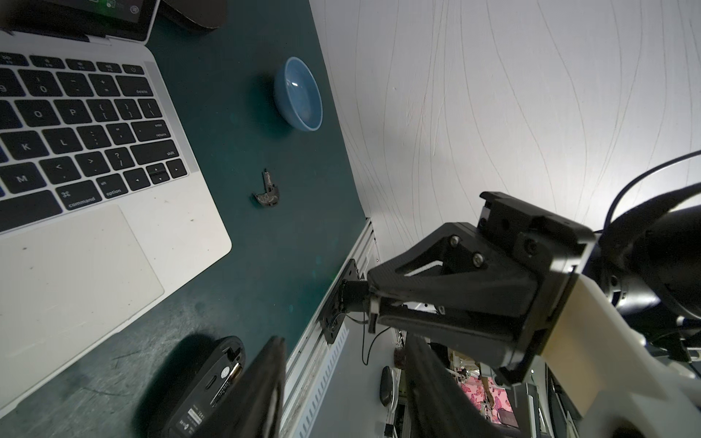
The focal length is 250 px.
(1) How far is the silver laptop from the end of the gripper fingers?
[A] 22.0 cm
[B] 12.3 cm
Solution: [A]
